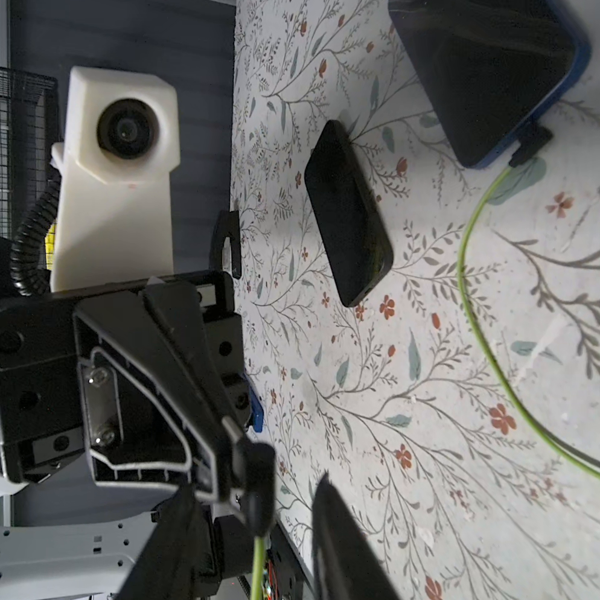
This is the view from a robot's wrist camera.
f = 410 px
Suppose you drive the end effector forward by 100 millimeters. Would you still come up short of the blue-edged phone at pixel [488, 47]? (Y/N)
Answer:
Y
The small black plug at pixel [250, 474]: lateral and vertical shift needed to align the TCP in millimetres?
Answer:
3 millimeters to the left and 9 millimeters up
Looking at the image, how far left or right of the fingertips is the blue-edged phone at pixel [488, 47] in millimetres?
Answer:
117 millimeters to the right
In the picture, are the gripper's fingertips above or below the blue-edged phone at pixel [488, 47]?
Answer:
below
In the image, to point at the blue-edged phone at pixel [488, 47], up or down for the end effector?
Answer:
up
